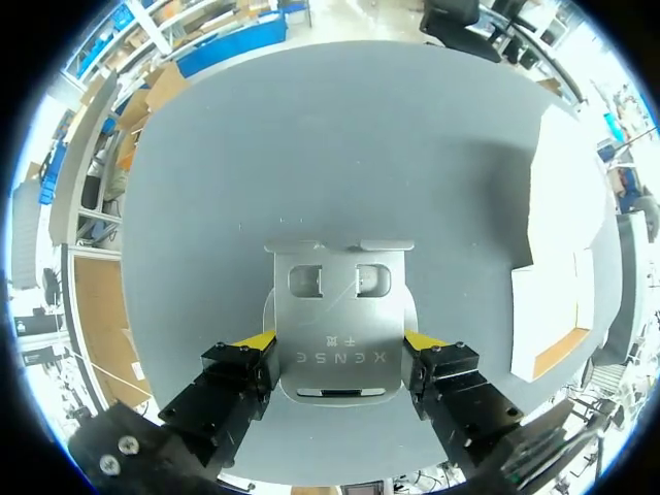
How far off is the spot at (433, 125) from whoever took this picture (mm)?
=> Roughly 223 mm.
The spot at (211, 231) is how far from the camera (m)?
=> About 0.22 m.
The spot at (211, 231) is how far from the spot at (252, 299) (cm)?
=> Somewhere around 9 cm.
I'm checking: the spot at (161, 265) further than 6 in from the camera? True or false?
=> True
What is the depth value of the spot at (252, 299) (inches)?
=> Close to 8 in.
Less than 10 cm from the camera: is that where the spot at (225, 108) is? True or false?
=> False
